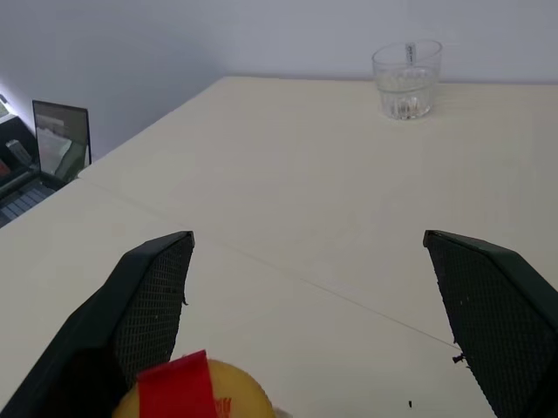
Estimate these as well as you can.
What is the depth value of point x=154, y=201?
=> 17.6 in
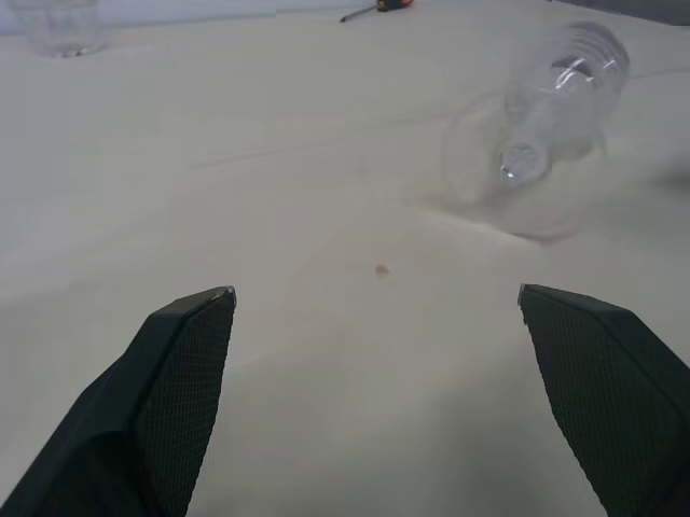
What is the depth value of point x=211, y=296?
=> 3.5 in
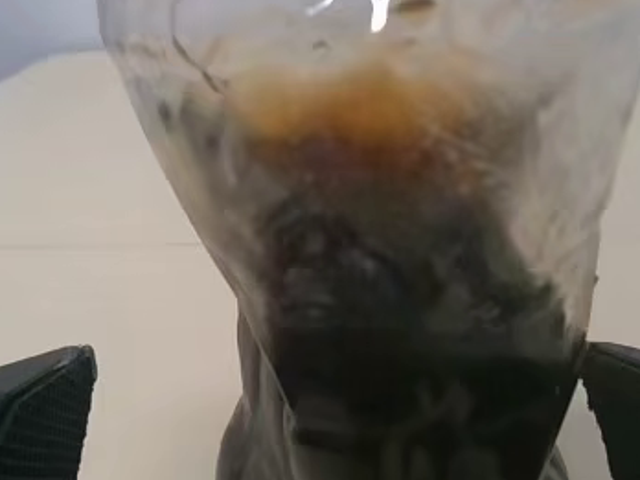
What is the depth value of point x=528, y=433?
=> 3.1 in
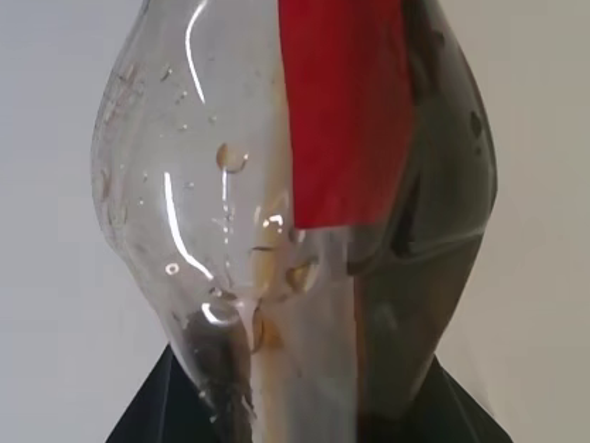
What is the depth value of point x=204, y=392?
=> 2.6 in
